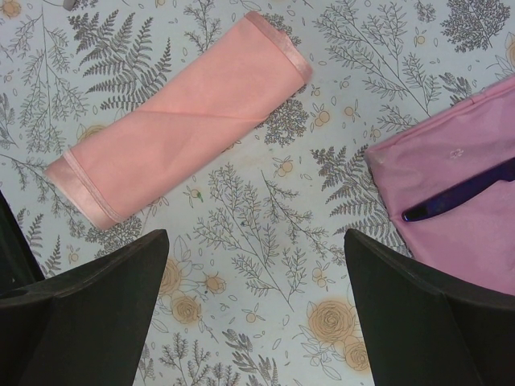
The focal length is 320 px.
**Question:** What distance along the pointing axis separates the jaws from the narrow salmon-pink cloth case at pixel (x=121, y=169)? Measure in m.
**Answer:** Roughly 0.123 metres ahead of the tips.

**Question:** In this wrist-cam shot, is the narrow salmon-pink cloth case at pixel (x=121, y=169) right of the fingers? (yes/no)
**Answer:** no

